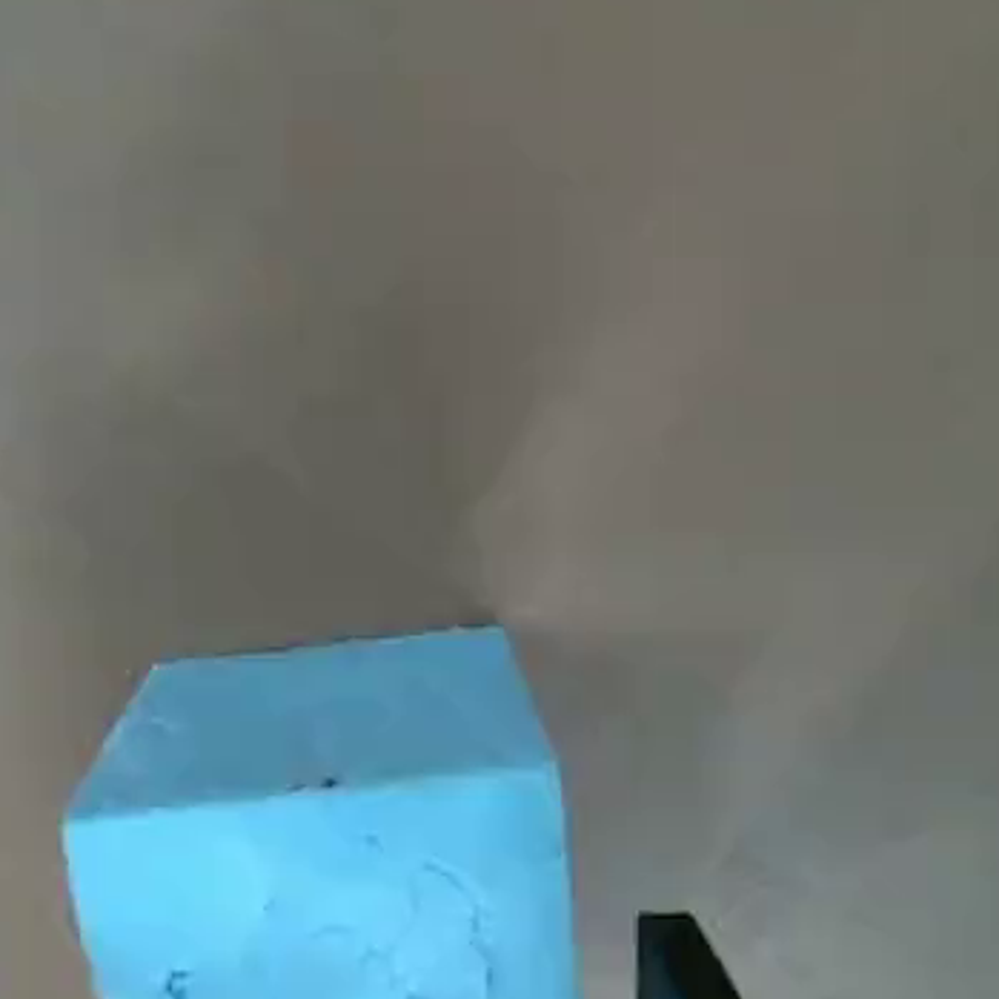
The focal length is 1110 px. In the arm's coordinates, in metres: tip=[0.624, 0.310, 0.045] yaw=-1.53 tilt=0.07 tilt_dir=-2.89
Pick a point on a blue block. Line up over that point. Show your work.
Blue block: pixel (339, 988)
Going straight down, the gripper lands at: (320, 925)
Error right in the image ≈ 0.003 m
Error up in the image ≈ 0.004 m
Image right, in the arm's axes = (cos(yaw), sin(yaw)) = (cos(-1.53), sin(-1.53)) = (0.041, -0.999)
Image up, in the arm's axes = (-sin(yaw), cos(yaw)) = (0.999, 0.041)
Move = error right × image right + error up × image up = 0.003 × (0.041, -0.999) + 0.004 × (0.999, 0.041) = (0.004, -0.003) m
Target = tip + move = (0.624, 0.310) + (0.004, -0.003) = (0.628, 0.307) m
Distance to move = √(0.004² + (-0.003)²) = 0.005 m
Lined up already (within 0.02 m)? 0.005 < 0.02, so yes
